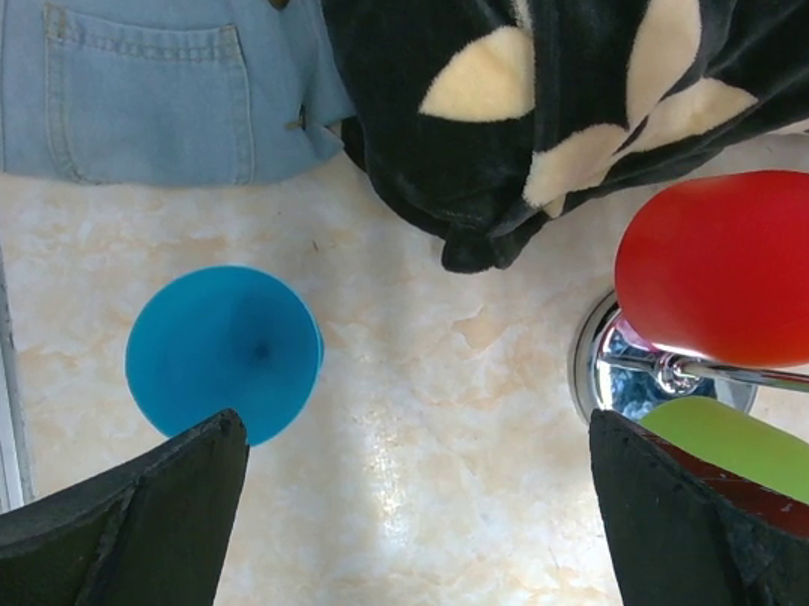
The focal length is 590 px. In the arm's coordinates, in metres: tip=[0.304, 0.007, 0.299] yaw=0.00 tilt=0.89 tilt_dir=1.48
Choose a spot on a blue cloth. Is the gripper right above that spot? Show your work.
Blue cloth: at (98, 86)
Where the gripper would land: (381, 385)
Gap right in the picture ≈ -0.175 m
Gap up in the picture ≈ 0.187 m
Picture right, in the arm's axes = (cos(yaw), sin(yaw)) = (cos(0.00), sin(0.00)) = (1.000, 0.000)
Picture up, in the arm's axes = (-sin(yaw), cos(yaw)) = (0.000, 1.000)
Move = gap right × picture right + gap up × picture up = -0.175 × (1.000, 0.000) + 0.187 × (0.000, 1.000) = (-0.175, 0.187) m
New position = tip + move = (0.304, 0.007) + (-0.175, 0.187) = (0.129, 0.194) m
Distance to move = √((-0.175)² + 0.187²) = 0.256 m
Lined up (within 0.02 m)? 0.256 ≥ 0.02, so no
